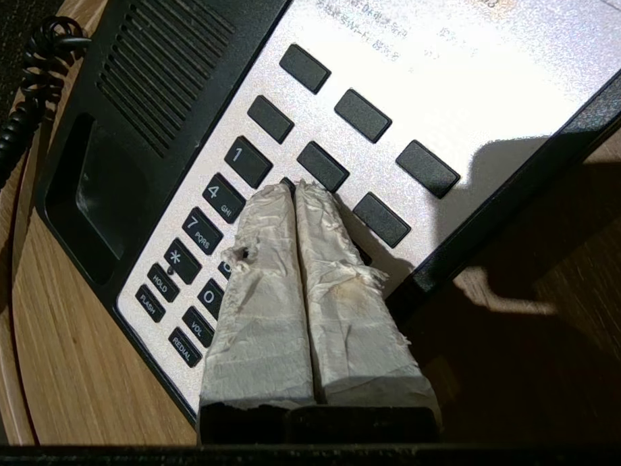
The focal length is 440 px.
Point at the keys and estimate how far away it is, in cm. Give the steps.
Pixel: (248, 163)
Opposite edges: (231, 145), (264, 178)
Size in pixels = √((264 − 231)² + (178 − 145)²) = 47 px
Physical size ≈ 1.5 cm
Distance from the camera = focal length × physical size / size in pixels = 440 × 1.5 / 47 = 14.0 cm
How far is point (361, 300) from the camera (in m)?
0.085
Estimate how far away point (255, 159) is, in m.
0.134
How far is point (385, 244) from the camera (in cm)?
11.7
